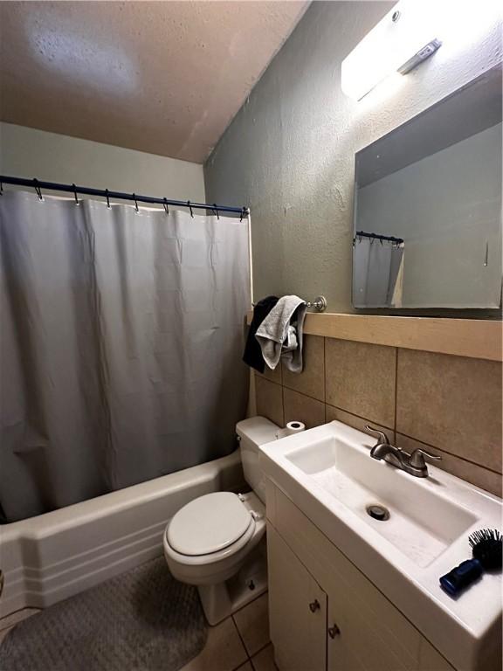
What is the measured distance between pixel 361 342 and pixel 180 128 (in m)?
1.71

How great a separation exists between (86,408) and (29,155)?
1534mm

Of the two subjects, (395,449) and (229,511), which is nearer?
(395,449)

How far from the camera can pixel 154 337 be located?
1.43 m

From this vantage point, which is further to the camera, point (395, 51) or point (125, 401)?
point (125, 401)

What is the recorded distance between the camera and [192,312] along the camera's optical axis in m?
1.49

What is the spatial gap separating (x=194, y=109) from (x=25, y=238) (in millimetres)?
1135

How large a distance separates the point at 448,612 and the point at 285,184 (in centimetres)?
141

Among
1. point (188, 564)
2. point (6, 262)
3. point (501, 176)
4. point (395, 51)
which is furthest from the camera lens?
point (6, 262)

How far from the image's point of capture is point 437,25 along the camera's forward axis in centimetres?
67

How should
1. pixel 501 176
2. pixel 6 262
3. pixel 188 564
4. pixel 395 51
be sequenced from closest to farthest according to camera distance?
pixel 501 176 < pixel 395 51 < pixel 188 564 < pixel 6 262

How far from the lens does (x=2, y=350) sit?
117cm

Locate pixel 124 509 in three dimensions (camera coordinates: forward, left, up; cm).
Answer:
(130, 63, -87)

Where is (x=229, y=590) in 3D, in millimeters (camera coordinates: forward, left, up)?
(1197, 102, -1166)

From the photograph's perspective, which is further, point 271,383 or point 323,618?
point 271,383

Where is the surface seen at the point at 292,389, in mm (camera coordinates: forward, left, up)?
(1278, -199, -263)

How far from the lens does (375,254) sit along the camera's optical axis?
90 cm

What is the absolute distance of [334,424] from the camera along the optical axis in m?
1.01

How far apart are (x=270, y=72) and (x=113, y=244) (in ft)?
3.68

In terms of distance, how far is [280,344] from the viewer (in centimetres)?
112

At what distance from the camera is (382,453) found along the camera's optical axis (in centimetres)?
76

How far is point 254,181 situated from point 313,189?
0.50 meters

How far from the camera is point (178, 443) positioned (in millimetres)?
1548
